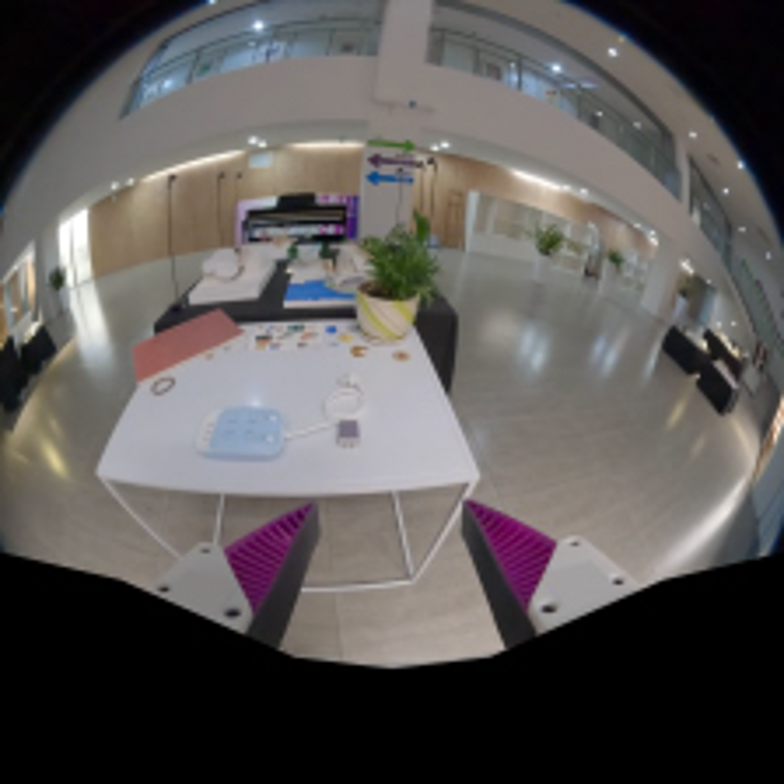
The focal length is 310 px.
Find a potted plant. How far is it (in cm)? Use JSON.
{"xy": [404, 271], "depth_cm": 73.8}
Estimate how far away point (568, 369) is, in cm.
257.3
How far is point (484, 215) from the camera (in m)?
5.362
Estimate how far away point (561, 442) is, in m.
1.797
